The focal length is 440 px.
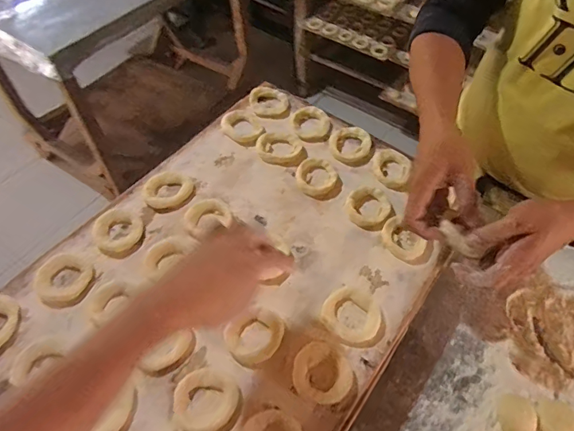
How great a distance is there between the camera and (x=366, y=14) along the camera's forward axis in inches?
72.43

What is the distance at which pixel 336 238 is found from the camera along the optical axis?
0.601 meters

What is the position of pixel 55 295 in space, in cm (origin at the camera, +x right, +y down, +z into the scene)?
(-27.8, 9.5, 56.8)

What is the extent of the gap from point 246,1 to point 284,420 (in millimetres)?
1756

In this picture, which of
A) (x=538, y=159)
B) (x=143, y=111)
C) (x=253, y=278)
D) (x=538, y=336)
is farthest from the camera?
(x=143, y=111)

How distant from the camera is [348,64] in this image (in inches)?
85.24

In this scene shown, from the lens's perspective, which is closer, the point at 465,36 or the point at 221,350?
the point at 221,350

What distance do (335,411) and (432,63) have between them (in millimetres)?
448

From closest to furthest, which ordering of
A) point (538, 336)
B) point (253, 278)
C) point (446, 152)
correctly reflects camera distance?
point (253, 278) → point (446, 152) → point (538, 336)

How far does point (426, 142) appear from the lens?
53.0cm

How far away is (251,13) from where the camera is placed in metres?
1.886

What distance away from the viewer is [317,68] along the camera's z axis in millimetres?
2212

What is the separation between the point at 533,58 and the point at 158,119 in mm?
1778

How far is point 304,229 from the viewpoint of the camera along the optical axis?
1.999 ft

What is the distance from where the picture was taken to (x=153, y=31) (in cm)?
218.2

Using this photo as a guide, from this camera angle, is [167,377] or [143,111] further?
[143,111]

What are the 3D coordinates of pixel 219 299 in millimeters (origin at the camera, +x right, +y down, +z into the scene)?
(-58, 73, 405)

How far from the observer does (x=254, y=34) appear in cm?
198.5

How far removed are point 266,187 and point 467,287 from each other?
0.318 meters

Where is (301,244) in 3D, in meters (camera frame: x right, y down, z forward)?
(0.021, 0.037, 0.595)

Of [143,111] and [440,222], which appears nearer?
[440,222]

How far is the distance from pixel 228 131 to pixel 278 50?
1.536m

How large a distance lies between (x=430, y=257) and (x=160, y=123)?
177.8 cm
